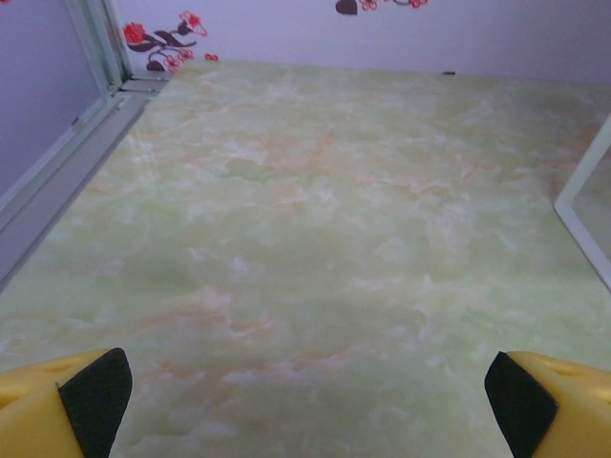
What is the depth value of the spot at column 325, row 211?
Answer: 268mm
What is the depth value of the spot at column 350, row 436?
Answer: 166mm
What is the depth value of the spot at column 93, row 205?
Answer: 267mm
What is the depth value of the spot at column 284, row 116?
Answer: 360mm
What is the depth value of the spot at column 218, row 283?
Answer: 222mm
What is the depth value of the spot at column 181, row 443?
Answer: 163mm
